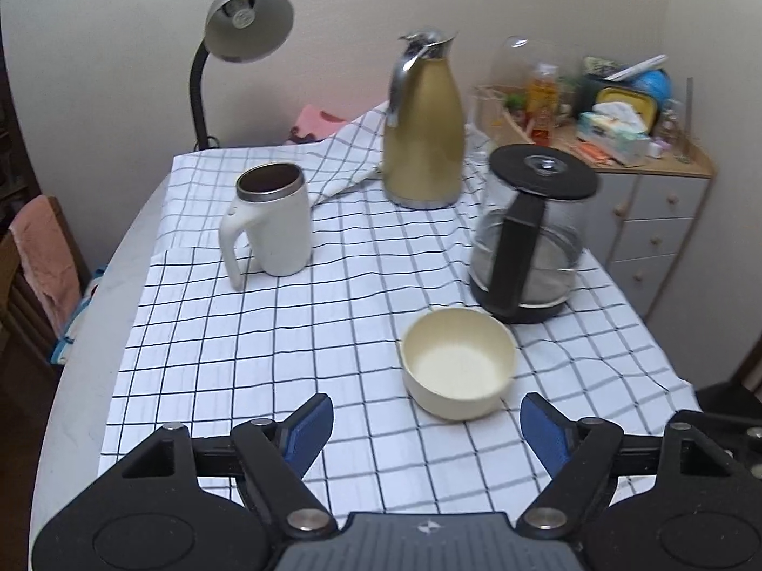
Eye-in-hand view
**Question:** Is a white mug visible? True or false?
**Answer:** True.

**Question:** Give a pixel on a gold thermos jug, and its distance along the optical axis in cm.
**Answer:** (424,122), 55.9 centimetres

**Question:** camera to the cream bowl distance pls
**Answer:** 43.3 centimetres.

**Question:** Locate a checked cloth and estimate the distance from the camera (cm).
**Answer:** (260,354), 42.9 centimetres

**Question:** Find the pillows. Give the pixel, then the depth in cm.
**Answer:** I'd need a view that shows the pillows, and this one doesn't.

